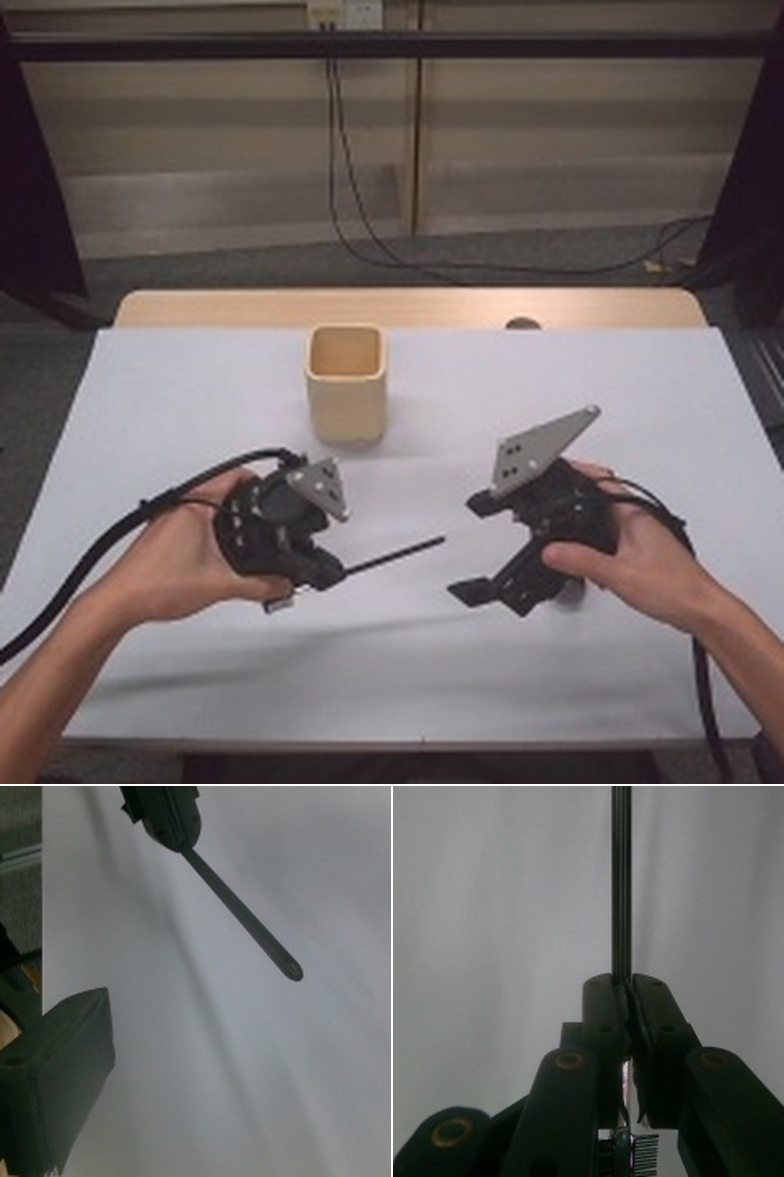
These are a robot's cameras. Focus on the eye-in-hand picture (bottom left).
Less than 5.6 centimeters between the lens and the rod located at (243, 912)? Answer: No
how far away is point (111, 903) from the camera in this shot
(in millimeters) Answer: Roughly 268 millimeters.
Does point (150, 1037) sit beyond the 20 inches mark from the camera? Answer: No
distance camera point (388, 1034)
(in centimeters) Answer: Roughly 18.9 centimeters.
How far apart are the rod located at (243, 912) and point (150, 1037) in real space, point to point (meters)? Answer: I'd say 0.113 meters.
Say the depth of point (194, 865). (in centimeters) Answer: Its depth is about 16.1 centimeters.
